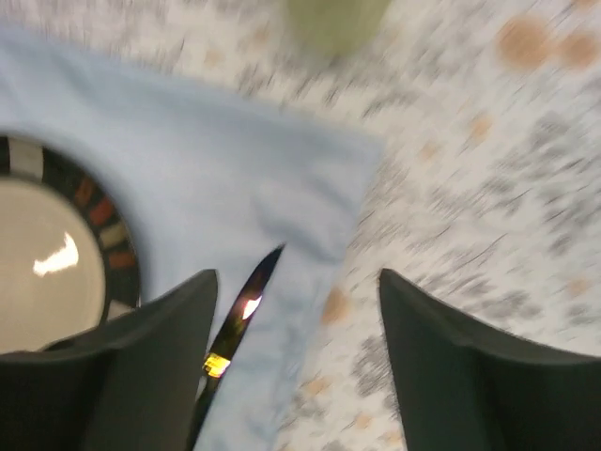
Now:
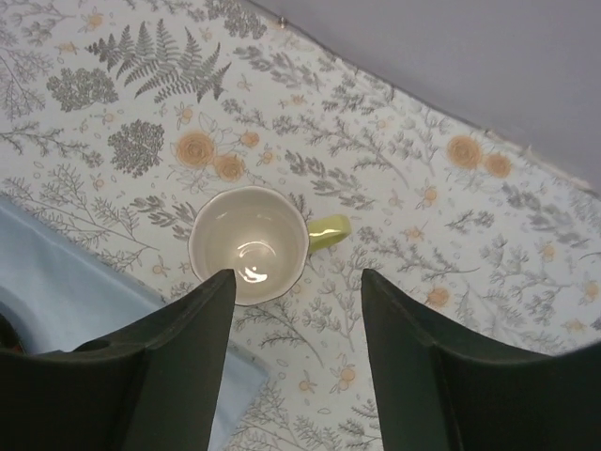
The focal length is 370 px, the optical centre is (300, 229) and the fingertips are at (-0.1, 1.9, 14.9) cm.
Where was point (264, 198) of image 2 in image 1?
out of view
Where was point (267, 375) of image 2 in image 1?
[381, 147]
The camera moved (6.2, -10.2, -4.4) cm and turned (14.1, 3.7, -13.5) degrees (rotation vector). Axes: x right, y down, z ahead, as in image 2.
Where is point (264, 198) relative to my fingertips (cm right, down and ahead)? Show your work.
Match in image 1: out of view, so can't triangulate
Estimated depth ≈ 26.6 cm
Right of the camera = (x - centre x) * depth / focal length = (264 - 300) * 26.6 / 370 = -2.6 cm
Down from the camera = (y - centre y) * depth / focal length = (198 - 229) * 26.6 / 370 = -2.2 cm
Offset = (right, down, depth) - fingertips = (-2.6, -2.2, 26.6) - (-0.1, 1.9, 14.9) = (-2.5, -4.1, 11.7) cm
If I closed now, would that point be between the fingertips? no
